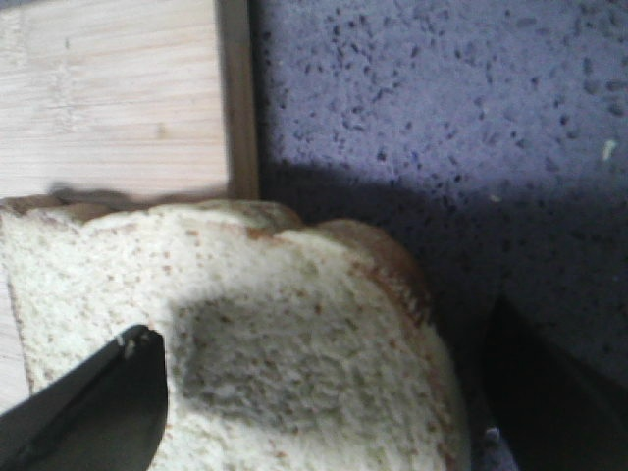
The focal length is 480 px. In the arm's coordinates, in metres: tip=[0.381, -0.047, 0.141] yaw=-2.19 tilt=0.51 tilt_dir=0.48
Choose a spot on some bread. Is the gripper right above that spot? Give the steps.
Bread: pixel (308, 362)
Going straight down, the gripper lands at: (323, 356)
Offset right in the image: about -0.003 m
Offset up in the image: about -0.001 m
Image right, in the arm's axes = (cos(yaw), sin(yaw)) = (cos(-2.19), sin(-2.19)) = (-0.580, -0.814)
Image up, in the arm's axes = (-sin(yaw), cos(yaw)) = (0.814, -0.580)
Move = offset right * image right + offset up * image up = -0.003 * (-0.580, -0.814) + (-0.001) * (0.814, -0.580) = (0.001, 0.003) m
Target = tip + move = (0.381, -0.047) + (0.001, 0.003) = (0.382, -0.044) m
Distance to move = sqrt(0.001^2 + 0.003^2) = 0.003 m
Lined up (within 0.02 m)? 0.003 < 0.02, so yes
